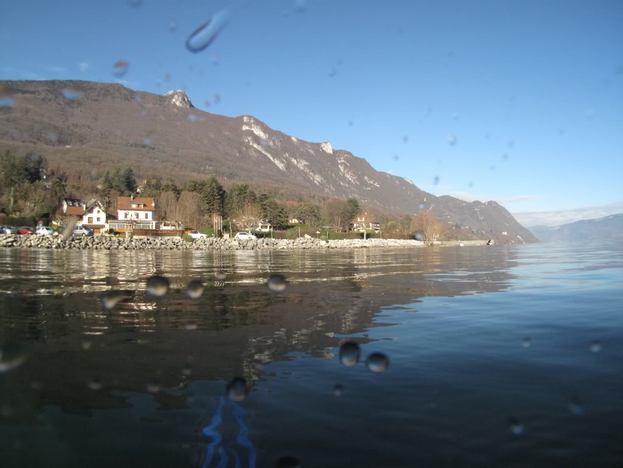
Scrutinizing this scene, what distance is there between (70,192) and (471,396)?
199 feet

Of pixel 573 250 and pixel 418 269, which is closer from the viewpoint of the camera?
pixel 418 269

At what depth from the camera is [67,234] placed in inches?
1868

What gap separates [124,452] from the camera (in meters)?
3.29

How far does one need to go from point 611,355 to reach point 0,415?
7318 millimetres

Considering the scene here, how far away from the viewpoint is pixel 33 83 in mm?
17922

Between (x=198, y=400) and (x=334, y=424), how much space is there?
142 cm

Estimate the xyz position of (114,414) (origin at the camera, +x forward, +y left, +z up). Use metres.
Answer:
(3.93, 1.83, -1.67)

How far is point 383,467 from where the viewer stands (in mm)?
3074

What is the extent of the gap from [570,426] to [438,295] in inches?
315

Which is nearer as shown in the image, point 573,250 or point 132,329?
point 132,329

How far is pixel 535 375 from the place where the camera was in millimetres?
5055

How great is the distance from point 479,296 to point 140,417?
386 inches

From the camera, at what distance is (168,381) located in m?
4.75

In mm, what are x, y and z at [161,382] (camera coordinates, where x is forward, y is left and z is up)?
(4691, 1659, -1646)

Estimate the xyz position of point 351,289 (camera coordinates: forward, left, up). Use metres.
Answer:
(12.56, -1.18, -1.65)

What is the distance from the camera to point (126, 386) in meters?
4.61

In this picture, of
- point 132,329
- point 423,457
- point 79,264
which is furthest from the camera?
point 79,264

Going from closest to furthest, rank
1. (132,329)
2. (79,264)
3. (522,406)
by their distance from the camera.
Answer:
1. (522,406)
2. (132,329)
3. (79,264)

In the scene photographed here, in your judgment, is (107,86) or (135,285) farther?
(107,86)

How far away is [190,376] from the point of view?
4.90 m

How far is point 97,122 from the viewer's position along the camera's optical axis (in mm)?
22094

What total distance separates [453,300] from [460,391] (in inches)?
258
